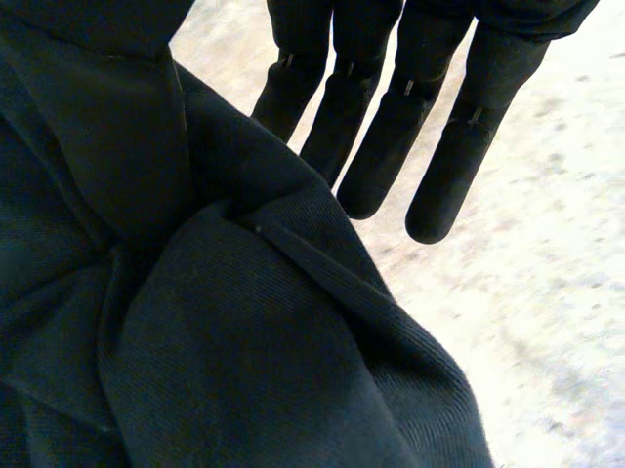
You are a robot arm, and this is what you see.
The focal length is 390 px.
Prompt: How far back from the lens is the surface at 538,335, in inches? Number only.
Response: 20.2

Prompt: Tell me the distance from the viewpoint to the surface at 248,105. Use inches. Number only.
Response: 28.8

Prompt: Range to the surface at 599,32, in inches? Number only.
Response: 21.3

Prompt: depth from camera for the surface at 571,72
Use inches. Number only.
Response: 21.5

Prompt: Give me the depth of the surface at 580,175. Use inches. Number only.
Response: 20.6

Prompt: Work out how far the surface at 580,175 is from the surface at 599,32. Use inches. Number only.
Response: 8.3

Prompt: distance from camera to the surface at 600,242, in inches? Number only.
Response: 19.9

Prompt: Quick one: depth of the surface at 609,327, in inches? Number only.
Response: 19.3

